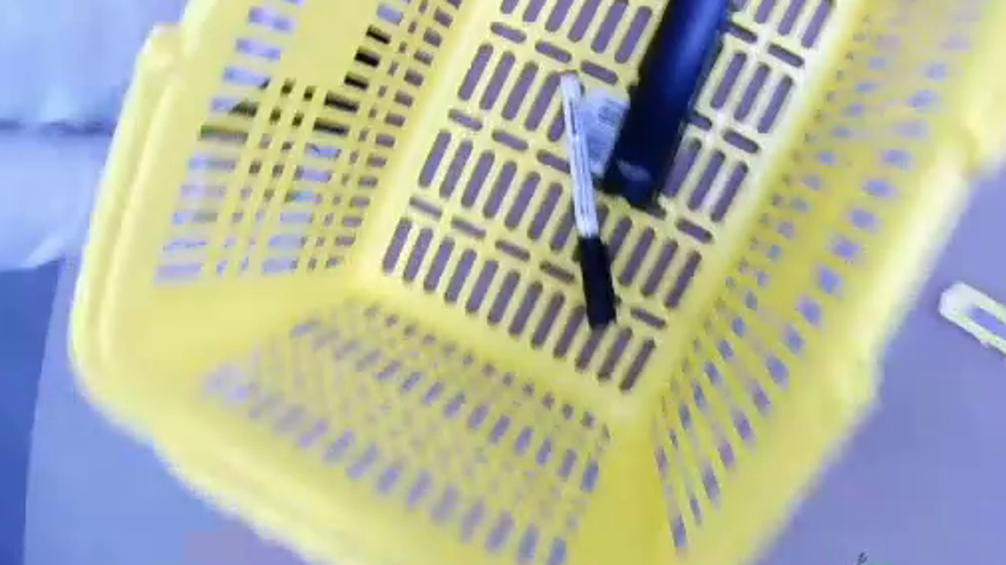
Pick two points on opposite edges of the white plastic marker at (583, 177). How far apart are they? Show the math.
True size ≈ 13.2 cm
Edge pixels: (570, 73), (603, 324)
Size in the image = √((603 - 570)² + (324 - 73)²) = 253 px
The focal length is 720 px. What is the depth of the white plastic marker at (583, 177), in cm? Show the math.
Depth = focal length · true size / size in the image = 720 · 13.2 / 253 = 37.6 cm
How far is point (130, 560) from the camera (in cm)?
156.0
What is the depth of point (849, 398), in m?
0.195
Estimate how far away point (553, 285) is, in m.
0.387
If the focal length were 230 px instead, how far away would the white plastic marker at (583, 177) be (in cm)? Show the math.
Depth = focal length · true size / size in the image = 230 · 13.2 / 253 = 12.0 cm
